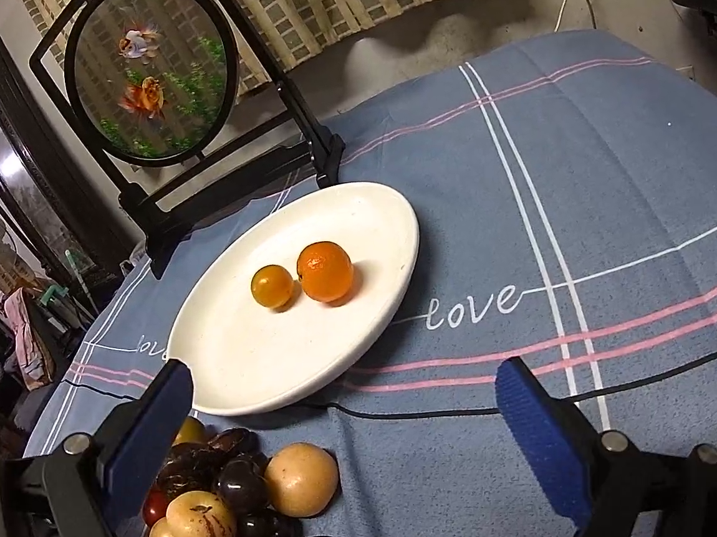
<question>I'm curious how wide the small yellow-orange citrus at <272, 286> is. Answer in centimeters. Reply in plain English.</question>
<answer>Width-wise, the small yellow-orange citrus at <272, 286> comes in at 4 centimeters.</answer>
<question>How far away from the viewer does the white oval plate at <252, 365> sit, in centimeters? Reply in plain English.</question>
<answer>In this image, the depth of the white oval plate at <252, 365> is roughly 30 centimeters.</answer>
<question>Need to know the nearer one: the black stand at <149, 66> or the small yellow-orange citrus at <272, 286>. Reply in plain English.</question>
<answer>Looking at the black stand at <149, 66> and the small yellow-orange citrus at <272, 286>, what sits nearer the lens is the small yellow-orange citrus.</answer>
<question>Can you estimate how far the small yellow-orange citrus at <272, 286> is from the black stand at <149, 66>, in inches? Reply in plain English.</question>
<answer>The small yellow-orange citrus at <272, 286> lies at a distance from the black stand at <149, 66> of about 15 inches.</answer>
